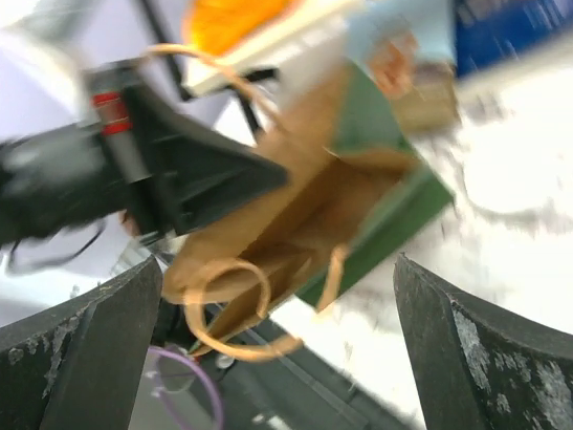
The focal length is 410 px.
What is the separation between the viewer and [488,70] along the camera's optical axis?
503 mm

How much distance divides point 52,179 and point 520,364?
0.718 feet

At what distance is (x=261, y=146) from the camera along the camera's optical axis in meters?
0.291

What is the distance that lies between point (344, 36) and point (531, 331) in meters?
0.668

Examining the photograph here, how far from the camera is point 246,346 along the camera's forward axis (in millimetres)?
568

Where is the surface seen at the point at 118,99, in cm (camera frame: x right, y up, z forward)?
(-8.1, 5.6, 19.9)

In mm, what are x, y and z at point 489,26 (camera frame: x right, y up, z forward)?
(247, 228, 491)

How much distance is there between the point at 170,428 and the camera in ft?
1.974

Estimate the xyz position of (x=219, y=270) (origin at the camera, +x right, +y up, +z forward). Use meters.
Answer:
(-0.046, -0.038, 0.285)

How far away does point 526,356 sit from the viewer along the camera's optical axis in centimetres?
6.6

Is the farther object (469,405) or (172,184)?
(172,184)

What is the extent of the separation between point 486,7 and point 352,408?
514 mm

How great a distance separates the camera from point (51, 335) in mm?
85

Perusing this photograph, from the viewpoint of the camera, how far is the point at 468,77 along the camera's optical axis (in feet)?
1.690

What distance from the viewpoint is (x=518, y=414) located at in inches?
2.70

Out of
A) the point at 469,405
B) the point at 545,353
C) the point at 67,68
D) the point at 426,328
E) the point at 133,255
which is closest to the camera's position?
the point at 545,353

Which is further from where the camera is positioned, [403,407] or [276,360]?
[276,360]

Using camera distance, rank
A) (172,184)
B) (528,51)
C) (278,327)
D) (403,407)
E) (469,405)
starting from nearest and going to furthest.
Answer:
(469,405) < (172,184) < (403,407) < (528,51) < (278,327)

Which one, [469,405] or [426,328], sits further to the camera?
[426,328]

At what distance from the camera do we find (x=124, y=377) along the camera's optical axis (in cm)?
11.8

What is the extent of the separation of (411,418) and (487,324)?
41.0cm

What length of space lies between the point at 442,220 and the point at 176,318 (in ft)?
1.261

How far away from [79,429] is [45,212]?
0.154m
